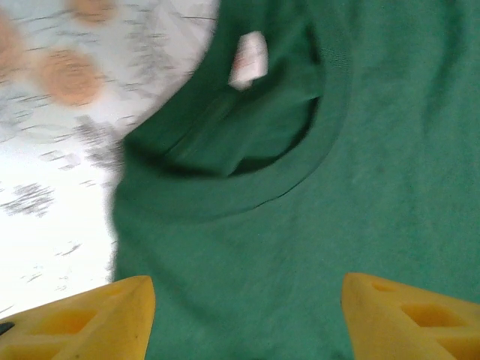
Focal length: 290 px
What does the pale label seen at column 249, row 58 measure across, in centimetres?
2.2 cm
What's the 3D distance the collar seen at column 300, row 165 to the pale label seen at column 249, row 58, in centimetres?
8.3 cm
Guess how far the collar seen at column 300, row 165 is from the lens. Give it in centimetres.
21.8 cm
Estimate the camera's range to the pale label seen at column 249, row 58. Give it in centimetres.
18.3 cm
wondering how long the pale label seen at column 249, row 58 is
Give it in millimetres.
37 mm
